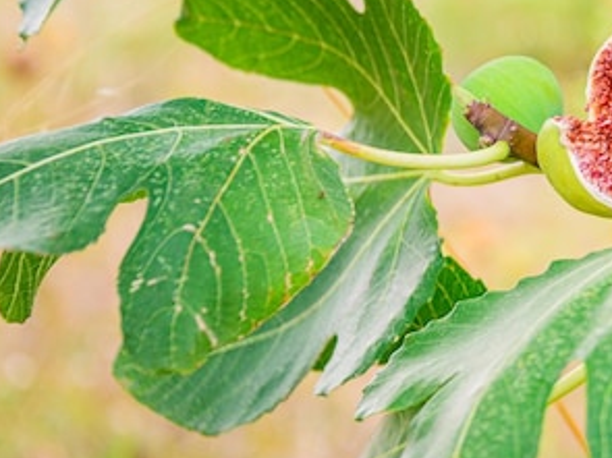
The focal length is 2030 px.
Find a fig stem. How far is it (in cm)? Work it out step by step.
Location: (418, 158)
Edges: (322, 144), (509, 156)
Size in pixels = sqrt((509 - 322)^2 + (156 - 144)^2) = 187 px
True size: about 4.6 cm
Distance from the camera = focal length * true size / size in pixels = 2030 * 4.6 / 187 = 49.9 cm
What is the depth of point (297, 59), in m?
0.55
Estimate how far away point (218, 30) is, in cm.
54.5
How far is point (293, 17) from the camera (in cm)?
54.6
